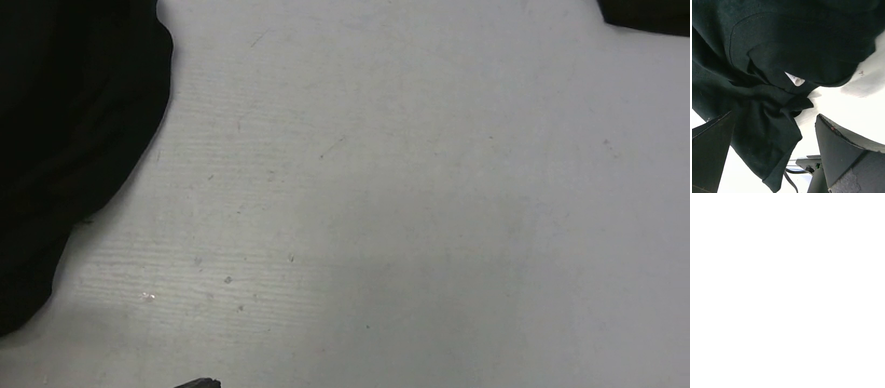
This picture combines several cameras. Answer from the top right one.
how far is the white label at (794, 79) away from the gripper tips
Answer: About 40 millimetres straight-line.
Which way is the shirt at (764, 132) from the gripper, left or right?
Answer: Going by the photo, left.
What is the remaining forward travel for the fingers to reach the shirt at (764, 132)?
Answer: About 14 millimetres.
